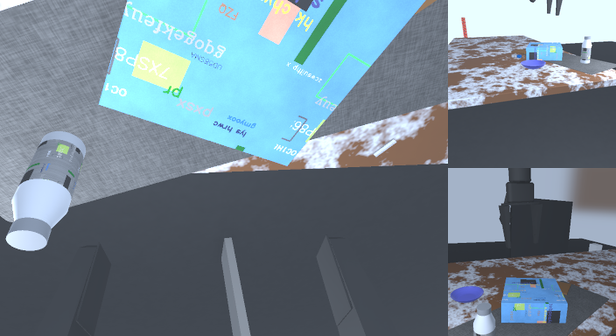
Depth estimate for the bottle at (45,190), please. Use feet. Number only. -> 0.9
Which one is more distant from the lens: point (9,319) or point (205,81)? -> point (9,319)
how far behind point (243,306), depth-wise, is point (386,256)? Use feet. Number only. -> 2.5
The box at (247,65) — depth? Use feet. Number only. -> 0.8
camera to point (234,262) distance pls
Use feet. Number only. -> 5.2
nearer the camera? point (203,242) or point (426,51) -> point (426,51)
